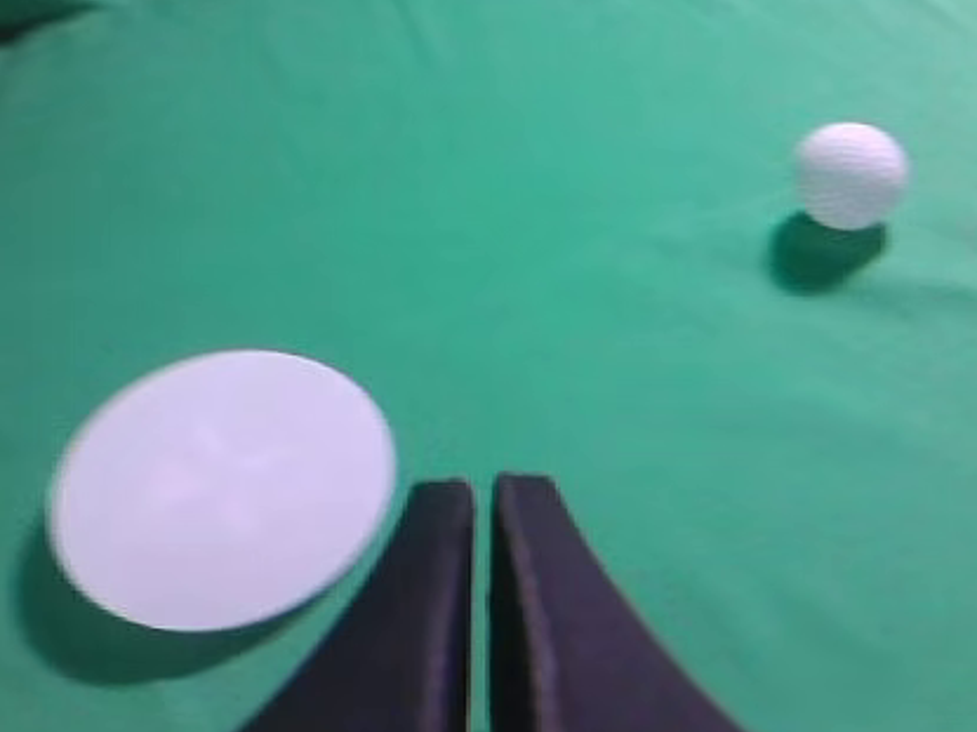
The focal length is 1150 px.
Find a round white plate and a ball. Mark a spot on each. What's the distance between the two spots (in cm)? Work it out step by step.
Round white plate: at (222, 490), depth ≈ 40.6 cm
Ball: at (851, 165), depth ≈ 41.7 cm
Gap across the image ≈ 25.1 cm
Depth gap = 41.7 - 40.6 = 1.1 cm
Total distance = √(gap across the image² + depth gap²) = √(25.1² + 1.1²) = 25.1 cm
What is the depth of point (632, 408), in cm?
40.3
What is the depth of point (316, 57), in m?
0.619
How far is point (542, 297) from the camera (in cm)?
45.1
